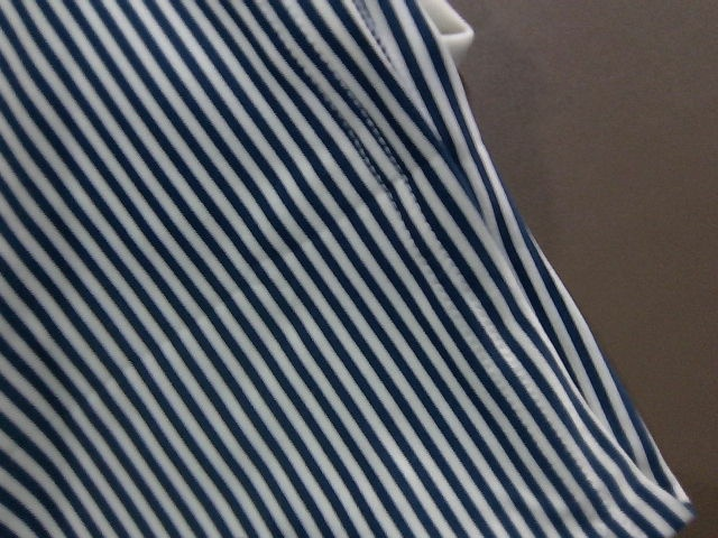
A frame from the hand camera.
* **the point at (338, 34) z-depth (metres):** 0.150
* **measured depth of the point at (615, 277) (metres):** 0.154
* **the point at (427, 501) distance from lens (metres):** 0.150
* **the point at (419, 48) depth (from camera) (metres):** 0.150
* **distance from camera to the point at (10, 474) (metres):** 0.147
